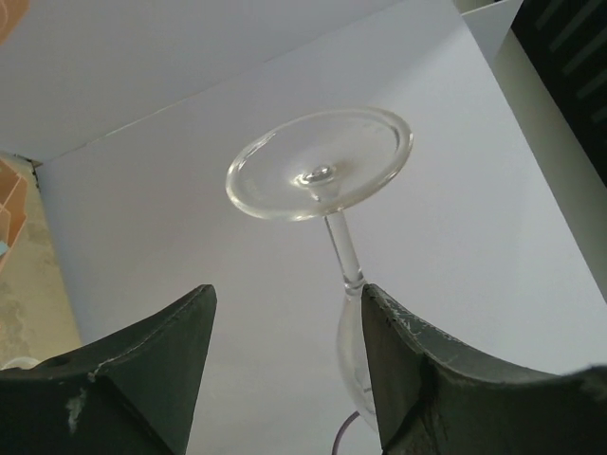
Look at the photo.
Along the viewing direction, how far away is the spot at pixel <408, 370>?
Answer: 8.5 cm or so.
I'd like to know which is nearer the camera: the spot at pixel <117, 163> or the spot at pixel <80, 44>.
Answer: The spot at pixel <80, 44> is nearer.
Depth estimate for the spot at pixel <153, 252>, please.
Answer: Depth: 71.2 cm.
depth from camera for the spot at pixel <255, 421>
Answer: Looks like 64.0 cm.
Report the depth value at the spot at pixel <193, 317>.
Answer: Somewhere near 11.7 cm.
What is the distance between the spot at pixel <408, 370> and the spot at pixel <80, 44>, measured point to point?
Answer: Close to 67.9 cm.
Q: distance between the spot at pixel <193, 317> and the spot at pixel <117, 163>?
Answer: 75.3 cm
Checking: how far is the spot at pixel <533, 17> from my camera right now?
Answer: It's roughly 201.7 cm from the lens.
